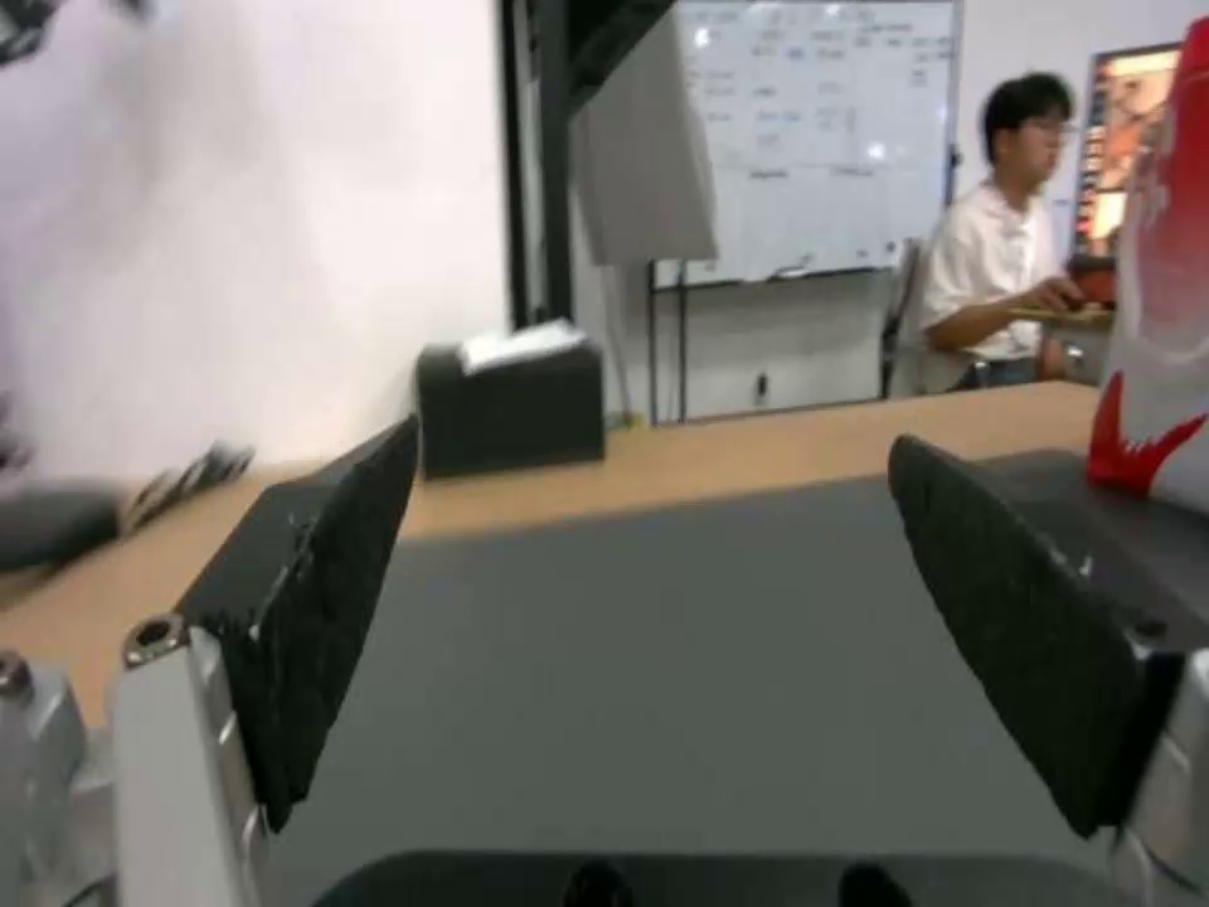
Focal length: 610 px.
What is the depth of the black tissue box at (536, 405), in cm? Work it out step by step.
Real size ≈ 18.7 cm
Edge pixels: (421, 413), (602, 401)
Size in the image = √((602 - 421)² + (413 - 401)²) = 181 px
Distance from the camera = focal length × real size / size in the image = 610 × 18.7 / 181 = 63.0 cm
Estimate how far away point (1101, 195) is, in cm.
137.6
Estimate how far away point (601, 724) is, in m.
0.311
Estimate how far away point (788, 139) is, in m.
2.879
